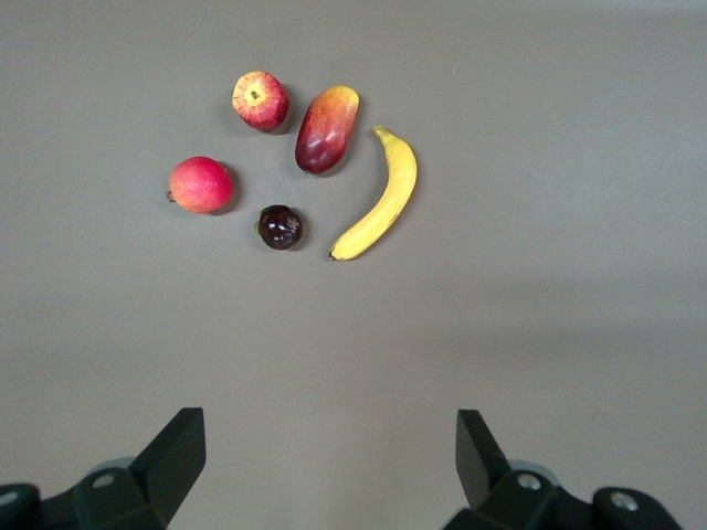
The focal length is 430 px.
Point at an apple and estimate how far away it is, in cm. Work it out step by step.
Pixel: (262, 99)
Edge pixels: (243, 119), (279, 82)
Span in the image = √((279 − 243)² + (119 − 82)²) = 52 px
Real span ≈ 6.6 cm
Distance = focal length × real span / span in the image = 430 × 6.6 / 52 = 54.6 cm
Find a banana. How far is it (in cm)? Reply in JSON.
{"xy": [396, 193], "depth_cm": 56.2}
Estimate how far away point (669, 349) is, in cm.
59.8
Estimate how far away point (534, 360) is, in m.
0.61
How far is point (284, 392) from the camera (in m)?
0.64
